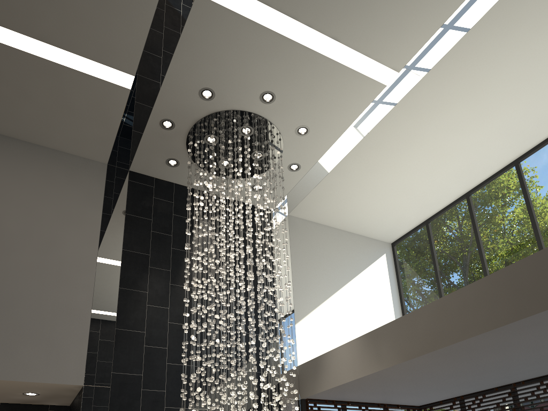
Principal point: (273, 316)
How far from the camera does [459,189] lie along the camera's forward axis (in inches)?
289

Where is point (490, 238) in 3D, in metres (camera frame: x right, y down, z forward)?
(3.26, -1.17, 6.95)

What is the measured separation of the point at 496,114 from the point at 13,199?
6.15 meters

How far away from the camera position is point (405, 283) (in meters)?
8.40

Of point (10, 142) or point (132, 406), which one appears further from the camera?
point (10, 142)

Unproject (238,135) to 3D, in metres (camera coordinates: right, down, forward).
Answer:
(-0.43, -2.22, 5.68)

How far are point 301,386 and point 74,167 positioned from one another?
4325 millimetres

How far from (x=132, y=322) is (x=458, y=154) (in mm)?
5071

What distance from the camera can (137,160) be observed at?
640 cm

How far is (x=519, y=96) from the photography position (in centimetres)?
564

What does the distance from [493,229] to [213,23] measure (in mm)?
4817

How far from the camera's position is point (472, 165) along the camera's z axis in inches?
268

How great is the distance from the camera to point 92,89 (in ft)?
17.3

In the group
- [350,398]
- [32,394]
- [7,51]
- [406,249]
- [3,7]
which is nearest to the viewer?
[3,7]

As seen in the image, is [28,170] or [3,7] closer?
[3,7]

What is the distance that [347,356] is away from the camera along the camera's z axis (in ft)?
19.1

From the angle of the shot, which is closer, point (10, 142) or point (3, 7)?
point (3, 7)

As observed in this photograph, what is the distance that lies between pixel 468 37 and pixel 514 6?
46cm

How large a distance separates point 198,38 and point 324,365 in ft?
13.4

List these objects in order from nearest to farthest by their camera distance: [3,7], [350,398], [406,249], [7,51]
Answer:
[3,7] < [7,51] < [350,398] < [406,249]

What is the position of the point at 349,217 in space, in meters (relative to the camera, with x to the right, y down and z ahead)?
(1.30, -1.71, 7.95)

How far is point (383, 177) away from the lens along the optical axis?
22.9 ft

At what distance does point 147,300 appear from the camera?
238 inches
